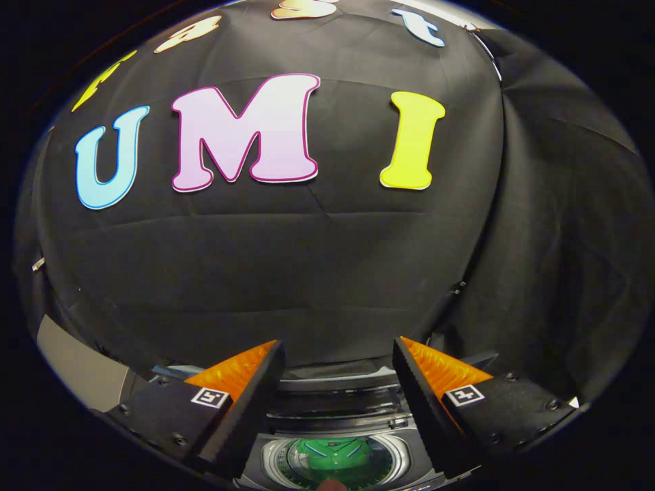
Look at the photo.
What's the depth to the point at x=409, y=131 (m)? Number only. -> 0.475
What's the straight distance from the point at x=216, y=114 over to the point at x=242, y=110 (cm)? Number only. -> 6.5
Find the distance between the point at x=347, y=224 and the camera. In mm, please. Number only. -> 571
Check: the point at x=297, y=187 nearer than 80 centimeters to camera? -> yes
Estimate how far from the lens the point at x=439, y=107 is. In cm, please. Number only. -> 44.1
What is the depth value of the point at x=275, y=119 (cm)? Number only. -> 42.6
